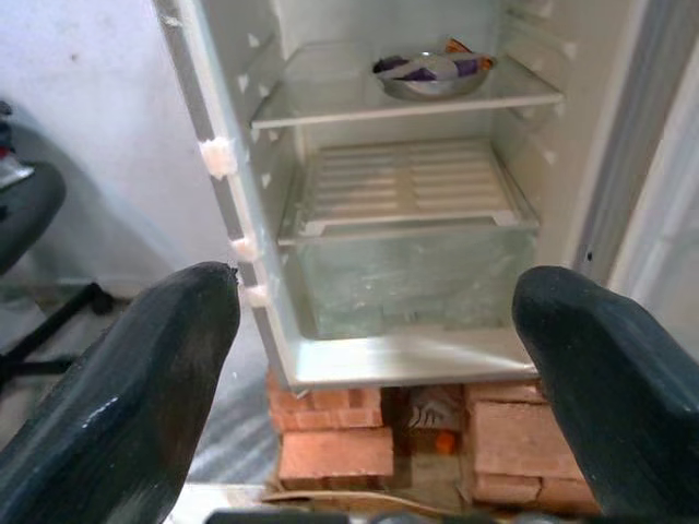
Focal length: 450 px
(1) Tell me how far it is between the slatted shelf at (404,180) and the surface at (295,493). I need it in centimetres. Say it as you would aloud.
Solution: Fifty-eight centimetres.
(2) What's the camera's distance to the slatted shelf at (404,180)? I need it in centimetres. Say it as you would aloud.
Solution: Seventy-two centimetres.
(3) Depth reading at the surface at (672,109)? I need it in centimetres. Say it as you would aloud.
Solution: Thirty-six centimetres.
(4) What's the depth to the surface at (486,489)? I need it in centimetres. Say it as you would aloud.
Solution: Seventy-three centimetres.
